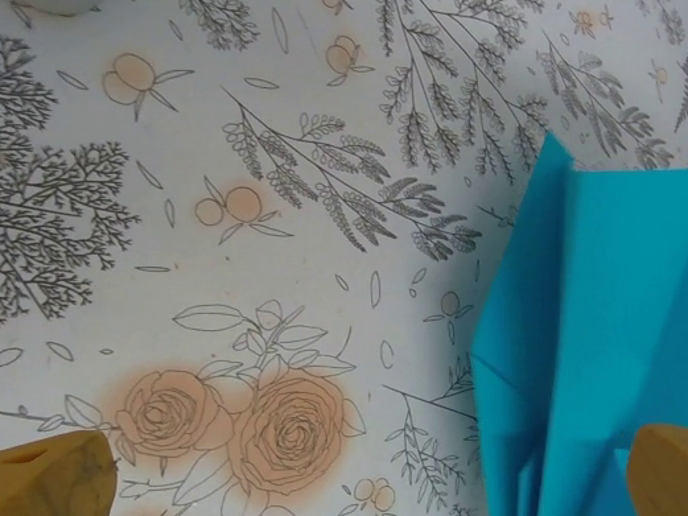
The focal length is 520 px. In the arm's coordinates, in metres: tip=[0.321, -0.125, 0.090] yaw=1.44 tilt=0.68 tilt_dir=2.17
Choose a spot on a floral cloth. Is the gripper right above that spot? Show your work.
Floral cloth: at (234, 186)
Where the gripper would land: (236, 370)
Gap right in the picture ≈ 0.000 m
Gap up in the picture ≈ 0.057 m
Picture right, in the arm's axes = (cos(yaw), sin(yaw)) = (cos(1.44), sin(1.44)) = (0.130, 0.991)
Picture up, in the arm's axes = (-sin(yaw), cos(yaw)) = (-0.991, 0.130)
Move = gap right · picture right + gap up · picture up = 0.000 · (0.130, 0.991) + 0.057 · (-0.991, 0.130) = (-0.056, 0.007) m
New position = tip + move = (0.321, -0.125) + (-0.056, 0.007) = (0.265, -0.118) m
Length of the move = √((-0.056)² + 0.007²) = 0.056 m
Lined up (within 0.02 m)? 0.056 ≥ 0.02, so no
